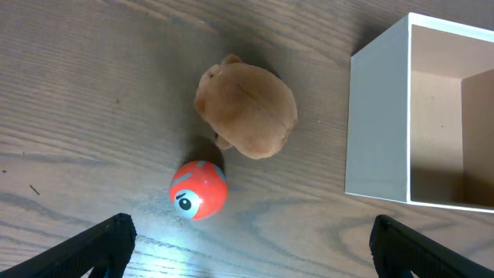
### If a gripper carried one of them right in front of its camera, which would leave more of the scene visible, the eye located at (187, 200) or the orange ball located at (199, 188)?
The eye.

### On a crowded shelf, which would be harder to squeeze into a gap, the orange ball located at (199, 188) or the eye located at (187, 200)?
The orange ball.

